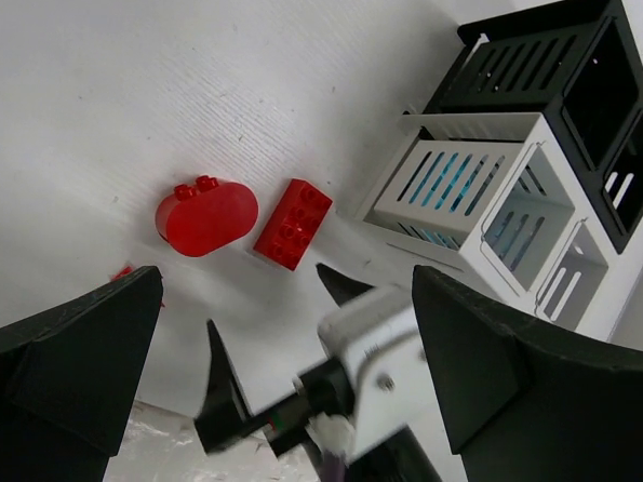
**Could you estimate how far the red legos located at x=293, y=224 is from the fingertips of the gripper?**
approx. 17 cm

